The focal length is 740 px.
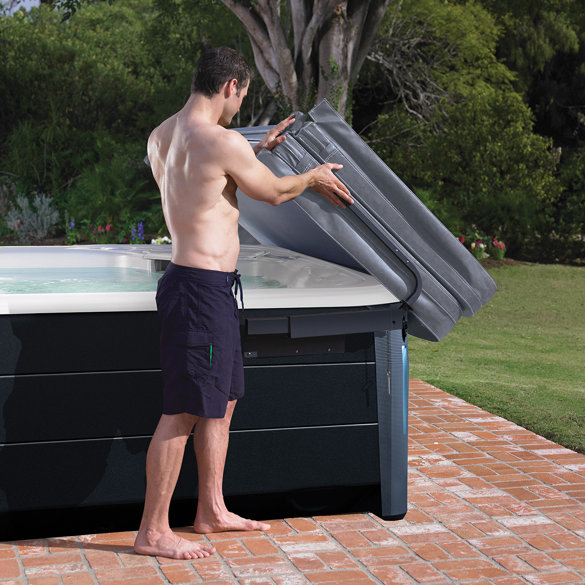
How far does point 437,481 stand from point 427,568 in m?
0.82

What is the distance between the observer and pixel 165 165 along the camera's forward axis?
2508 mm

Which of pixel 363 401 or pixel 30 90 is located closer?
pixel 363 401

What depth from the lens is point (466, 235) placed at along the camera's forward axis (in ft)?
40.1

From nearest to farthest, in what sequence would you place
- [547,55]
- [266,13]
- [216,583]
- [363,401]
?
[216,583]
[363,401]
[266,13]
[547,55]

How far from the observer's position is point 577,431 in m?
3.88

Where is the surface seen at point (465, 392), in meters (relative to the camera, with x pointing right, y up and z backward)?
(1.11, -0.64, -4.77)

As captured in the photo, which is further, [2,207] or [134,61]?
[134,61]

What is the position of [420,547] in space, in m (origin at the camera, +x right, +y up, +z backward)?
(0.43, -0.86, -2.52)

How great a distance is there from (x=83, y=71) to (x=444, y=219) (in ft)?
25.5

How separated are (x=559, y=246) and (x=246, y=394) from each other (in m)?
11.5

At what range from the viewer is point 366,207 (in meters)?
2.74

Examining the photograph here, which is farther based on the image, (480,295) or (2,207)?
(2,207)

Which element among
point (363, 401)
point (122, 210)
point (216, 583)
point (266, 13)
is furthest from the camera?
point (122, 210)

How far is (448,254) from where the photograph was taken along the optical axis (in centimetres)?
281

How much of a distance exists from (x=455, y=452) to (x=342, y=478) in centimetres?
98

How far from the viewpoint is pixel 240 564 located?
237 cm

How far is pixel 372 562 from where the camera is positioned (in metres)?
2.39

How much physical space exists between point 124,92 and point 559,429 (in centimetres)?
1268

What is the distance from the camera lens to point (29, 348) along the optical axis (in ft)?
7.86

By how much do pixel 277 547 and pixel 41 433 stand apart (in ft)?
2.86

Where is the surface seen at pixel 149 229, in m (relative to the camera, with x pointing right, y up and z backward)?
(-2.22, 0.98, -11.52)

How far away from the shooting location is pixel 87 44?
51.2ft
